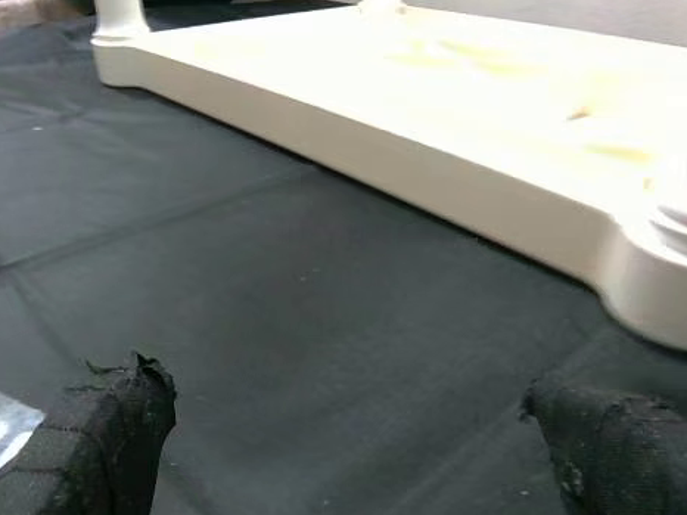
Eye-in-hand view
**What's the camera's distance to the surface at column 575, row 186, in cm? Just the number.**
26.5

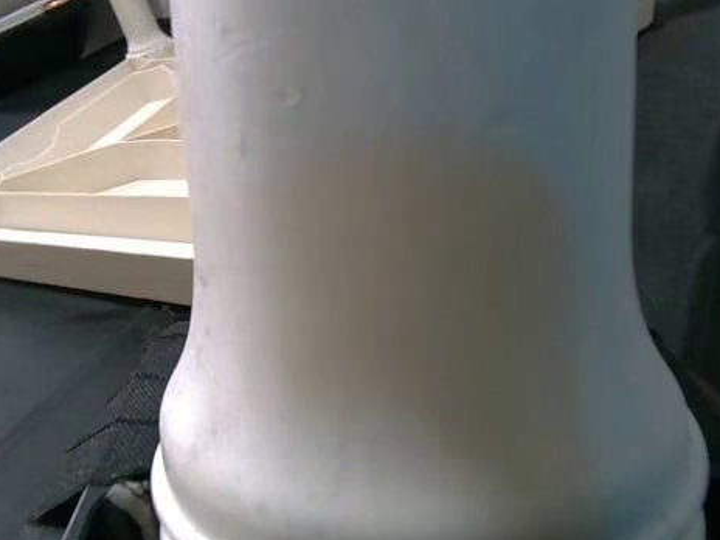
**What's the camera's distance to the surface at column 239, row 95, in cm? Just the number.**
6.1

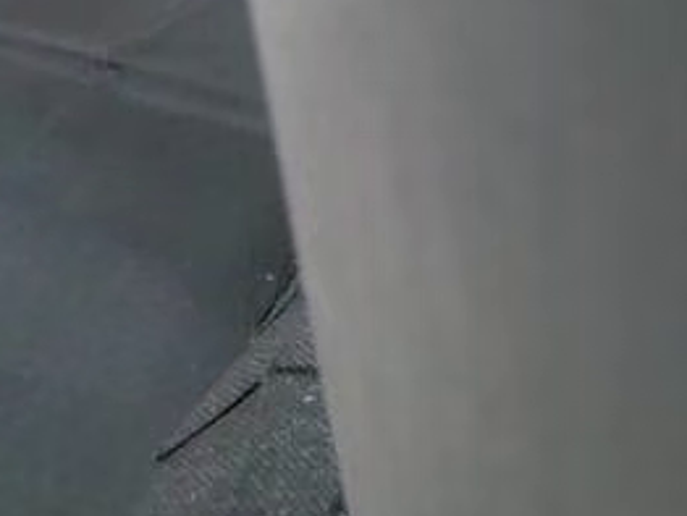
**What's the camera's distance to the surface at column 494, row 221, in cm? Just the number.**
4.6

